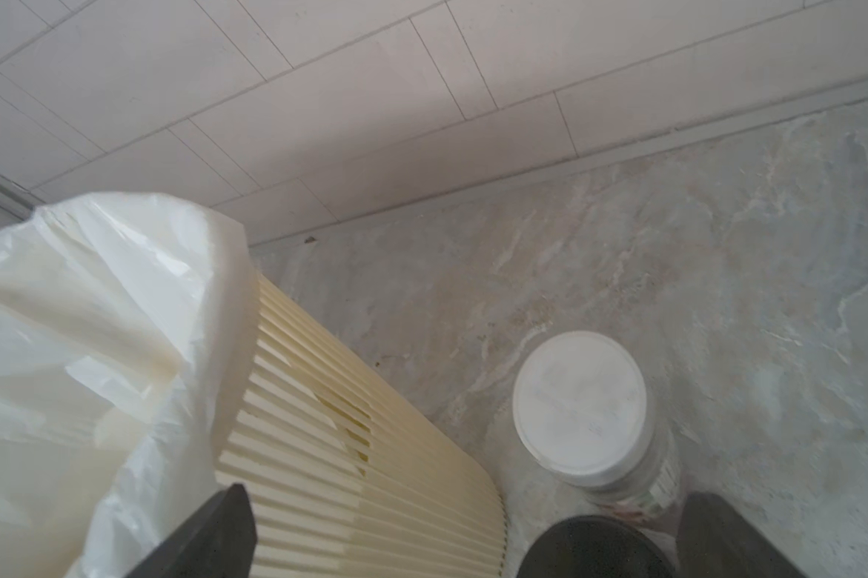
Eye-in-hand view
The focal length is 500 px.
- In the photo, is the white-lidded jar at x=591, y=427 right or left of the cream ribbed bin at x=378, y=513?
a. right
b. left
- a.
- would the gripper's fingertips end up beyond the cream ribbed bin at x=378, y=513 after going 0.04 m forward?
a. No
b. Yes
- a.
- Say the robot moves its gripper 0.06 m forward in the direction it's pointing. Would the fingertips end up short of where they'd be level with the white-lidded jar at x=591, y=427?
a. No
b. Yes
- b.
